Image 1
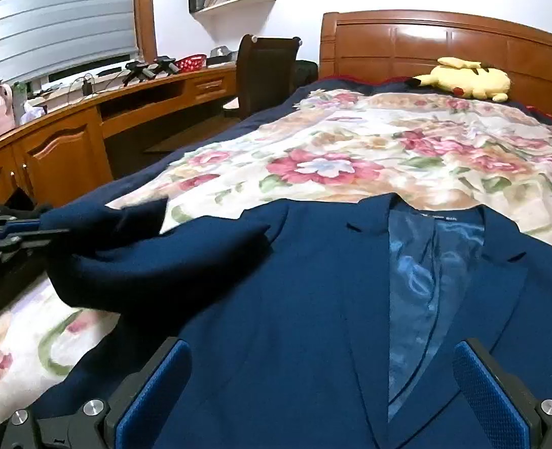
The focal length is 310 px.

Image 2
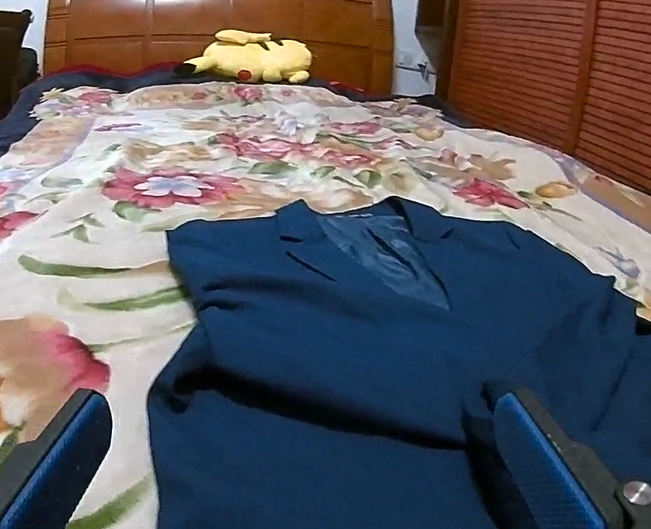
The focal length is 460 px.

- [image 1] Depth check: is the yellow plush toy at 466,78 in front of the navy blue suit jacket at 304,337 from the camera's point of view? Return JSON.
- {"answer": false}
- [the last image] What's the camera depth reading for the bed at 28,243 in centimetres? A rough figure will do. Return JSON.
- {"answer_cm": 41}
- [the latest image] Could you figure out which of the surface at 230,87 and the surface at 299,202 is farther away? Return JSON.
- {"answer": "surface at 230,87"}
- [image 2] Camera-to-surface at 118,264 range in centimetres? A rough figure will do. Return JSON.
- {"answer_cm": 40}
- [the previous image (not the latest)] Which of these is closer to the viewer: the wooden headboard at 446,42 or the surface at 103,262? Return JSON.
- {"answer": "surface at 103,262"}
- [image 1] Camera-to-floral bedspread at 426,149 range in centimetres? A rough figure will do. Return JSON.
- {"answer_cm": 65}
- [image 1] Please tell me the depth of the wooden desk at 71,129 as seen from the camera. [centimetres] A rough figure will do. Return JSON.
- {"answer_cm": 93}
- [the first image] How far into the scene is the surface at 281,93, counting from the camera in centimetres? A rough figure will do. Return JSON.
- {"answer_cm": 134}
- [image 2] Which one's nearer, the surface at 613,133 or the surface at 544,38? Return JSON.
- {"answer": "surface at 613,133"}
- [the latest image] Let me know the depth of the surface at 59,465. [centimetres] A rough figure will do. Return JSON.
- {"answer_cm": 8}
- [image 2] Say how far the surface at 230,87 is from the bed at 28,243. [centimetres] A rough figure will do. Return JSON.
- {"answer_cm": 110}
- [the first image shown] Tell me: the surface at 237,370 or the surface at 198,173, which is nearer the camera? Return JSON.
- {"answer": "surface at 237,370"}
